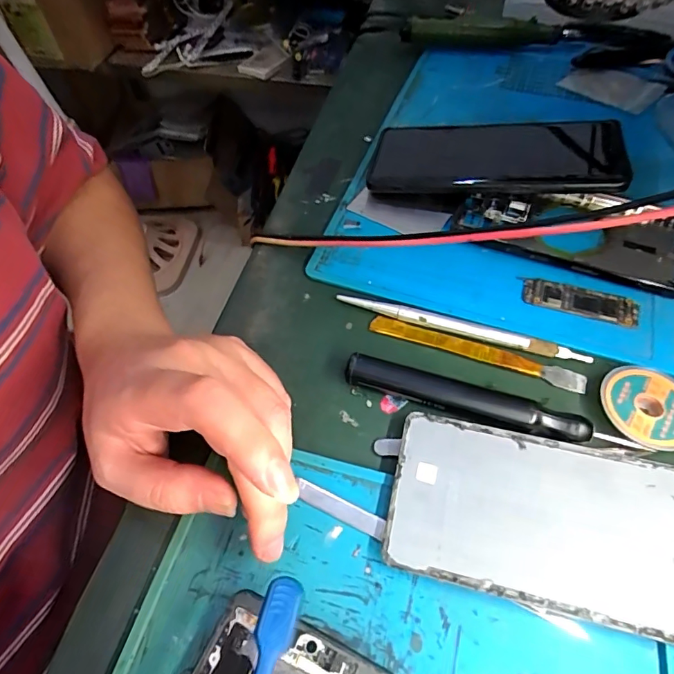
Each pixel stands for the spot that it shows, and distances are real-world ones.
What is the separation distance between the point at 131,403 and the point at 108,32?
1.002 metres

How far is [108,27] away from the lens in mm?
867

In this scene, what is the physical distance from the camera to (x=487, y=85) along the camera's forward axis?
0.385m

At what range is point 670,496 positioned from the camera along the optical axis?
8.05 inches

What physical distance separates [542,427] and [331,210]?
0.670 ft

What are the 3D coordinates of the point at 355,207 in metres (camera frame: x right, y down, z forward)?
(0.013, -0.093, 0.325)

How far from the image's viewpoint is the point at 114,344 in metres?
0.252

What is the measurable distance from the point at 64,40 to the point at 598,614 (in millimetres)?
1145

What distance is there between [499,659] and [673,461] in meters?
0.120

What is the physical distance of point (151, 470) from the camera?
190mm

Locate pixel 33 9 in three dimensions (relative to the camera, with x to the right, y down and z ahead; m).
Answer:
(-0.553, -0.597, 0.825)

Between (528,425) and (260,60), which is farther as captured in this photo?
(260,60)

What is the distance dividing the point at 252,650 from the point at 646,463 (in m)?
0.193

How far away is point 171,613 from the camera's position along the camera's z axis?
7.60 inches

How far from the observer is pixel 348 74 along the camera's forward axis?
17.24 inches

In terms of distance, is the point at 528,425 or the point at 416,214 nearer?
the point at 528,425

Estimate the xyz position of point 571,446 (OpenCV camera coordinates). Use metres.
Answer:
(0.114, 0.053, 0.219)

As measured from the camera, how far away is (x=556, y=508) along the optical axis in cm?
20.5

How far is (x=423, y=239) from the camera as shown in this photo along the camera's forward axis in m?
0.245

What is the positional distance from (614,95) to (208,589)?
458mm

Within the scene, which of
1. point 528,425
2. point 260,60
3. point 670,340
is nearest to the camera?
point 528,425

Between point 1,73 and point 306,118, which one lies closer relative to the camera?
point 1,73

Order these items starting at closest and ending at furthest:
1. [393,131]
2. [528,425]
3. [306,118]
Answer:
[528,425]
[393,131]
[306,118]
